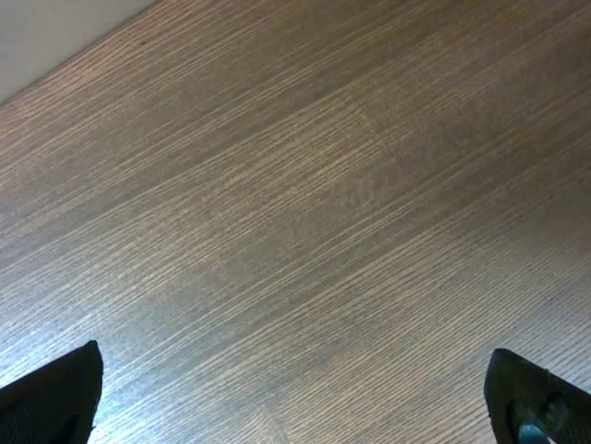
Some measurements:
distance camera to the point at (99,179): 0.292 metres.
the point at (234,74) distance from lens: 0.299 metres.
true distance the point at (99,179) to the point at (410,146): 0.229 metres.
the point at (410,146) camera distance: 0.287 metres.
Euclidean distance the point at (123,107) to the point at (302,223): 0.161 metres.
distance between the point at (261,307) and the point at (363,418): 0.100 metres.
